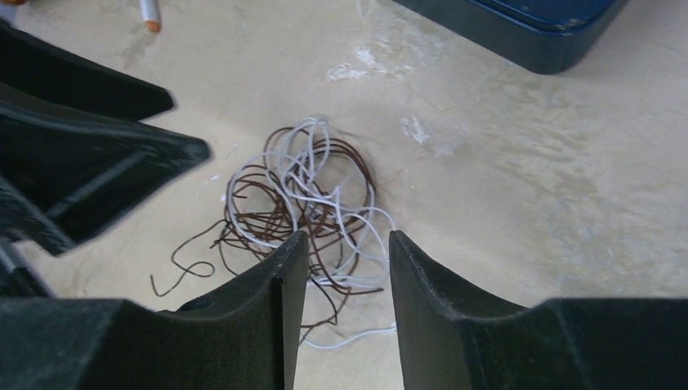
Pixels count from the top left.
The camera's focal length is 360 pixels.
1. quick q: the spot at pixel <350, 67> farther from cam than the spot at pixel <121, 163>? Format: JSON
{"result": true}
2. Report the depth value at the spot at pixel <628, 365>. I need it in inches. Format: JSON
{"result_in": 1.2}
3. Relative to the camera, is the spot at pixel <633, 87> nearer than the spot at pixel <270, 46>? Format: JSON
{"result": true}
